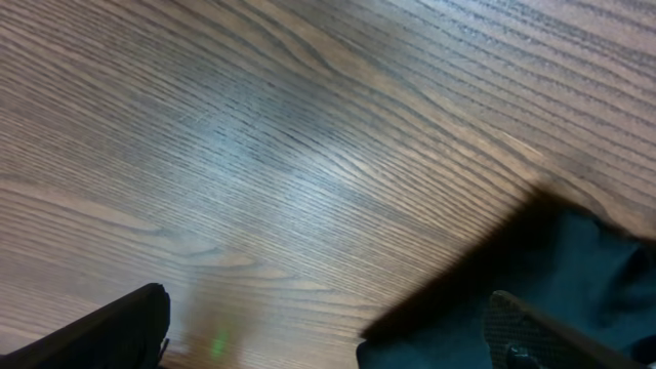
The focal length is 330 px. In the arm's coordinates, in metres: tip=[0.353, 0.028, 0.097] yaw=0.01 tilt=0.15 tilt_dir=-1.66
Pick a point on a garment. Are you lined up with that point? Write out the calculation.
Garment: pixel (566, 261)
Going straight down, the gripper lands at: (331, 137)
Gap right in the image: about 0.143 m
Gap up in the image: about -0.067 m
Image right, in the arm's axes = (cos(yaw), sin(yaw)) = (cos(0.01), sin(0.01)) = (1.000, 0.010)
Image up, in the arm's axes = (-sin(yaw), cos(yaw)) = (-0.010, 1.000)
Move = gap right * image right + gap up * image up = 0.143 * (1.000, 0.010) + (-0.067) * (-0.010, 1.000) = (0.144, -0.066) m
New position = tip + move = (0.353, 0.028) + (0.144, -0.066) = (0.497, -0.038) m
Length of the move = sqrt(0.144^2 + (-0.066)^2) = 0.158 m
Lined up (within 0.02 m)? 0.158 >= 0.02, so no
